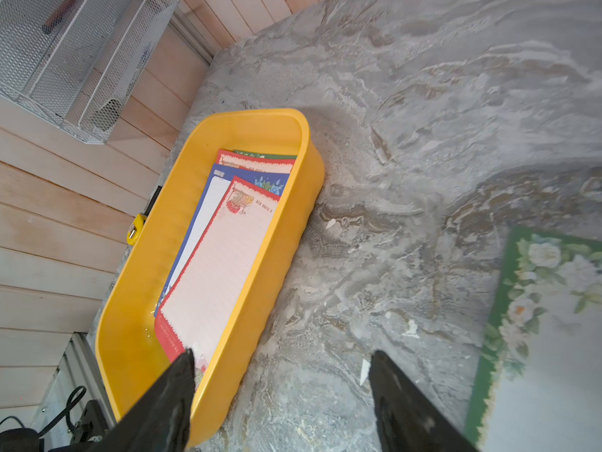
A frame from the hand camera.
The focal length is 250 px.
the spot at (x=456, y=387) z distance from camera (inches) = 7.2
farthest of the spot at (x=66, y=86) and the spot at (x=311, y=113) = spot at (x=66, y=86)
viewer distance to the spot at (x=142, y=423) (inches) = 2.4
